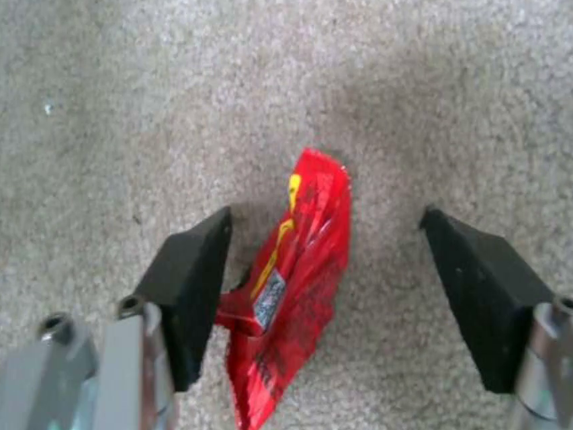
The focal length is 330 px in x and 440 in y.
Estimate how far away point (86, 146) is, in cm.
14.3
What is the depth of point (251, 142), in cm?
13.7
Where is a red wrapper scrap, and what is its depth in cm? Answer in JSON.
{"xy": [275, 316], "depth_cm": 11.9}
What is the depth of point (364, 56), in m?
0.137
